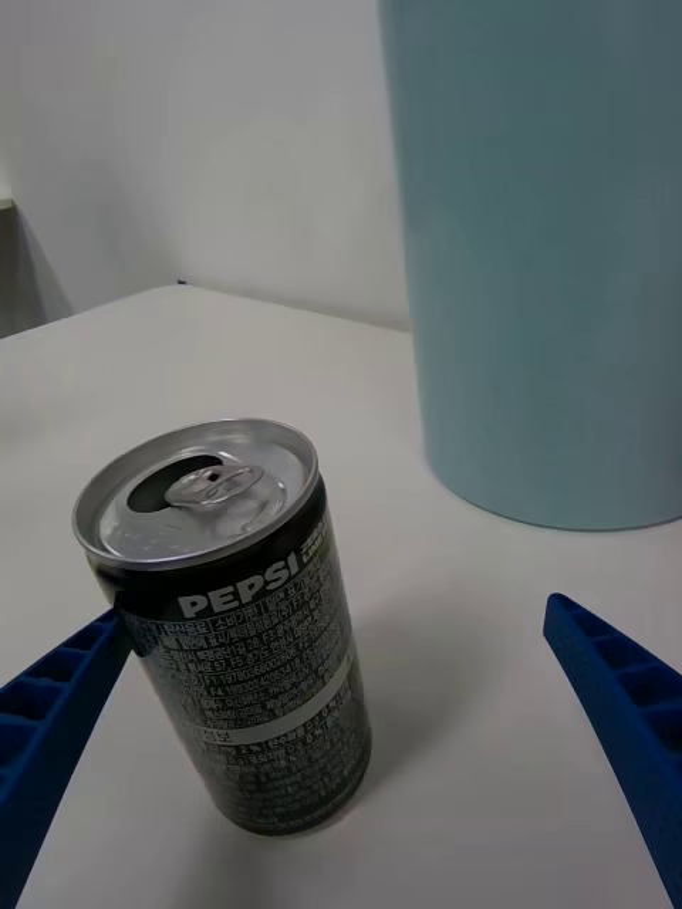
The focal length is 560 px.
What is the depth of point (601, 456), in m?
0.22
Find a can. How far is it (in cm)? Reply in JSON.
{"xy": [240, 627], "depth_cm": 11.1}
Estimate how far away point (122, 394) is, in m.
0.45
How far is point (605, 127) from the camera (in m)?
0.16
